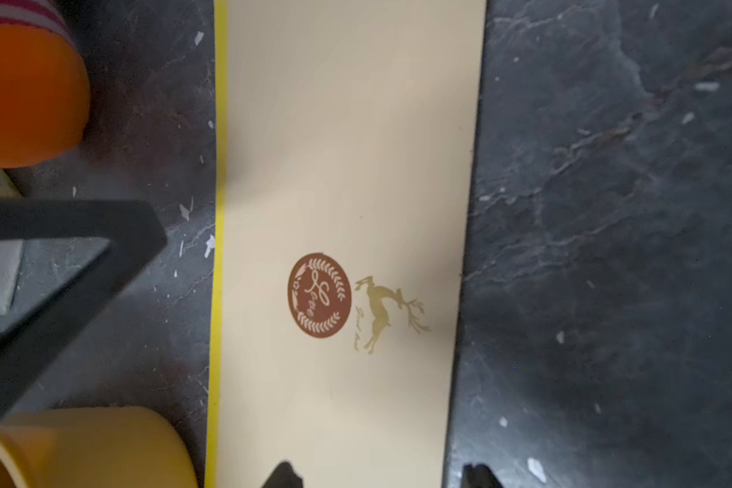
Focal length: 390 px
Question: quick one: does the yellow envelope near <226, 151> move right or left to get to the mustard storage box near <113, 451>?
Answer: left

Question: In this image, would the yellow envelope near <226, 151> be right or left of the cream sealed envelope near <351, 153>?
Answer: left

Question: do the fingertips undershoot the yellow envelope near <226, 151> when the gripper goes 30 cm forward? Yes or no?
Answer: no

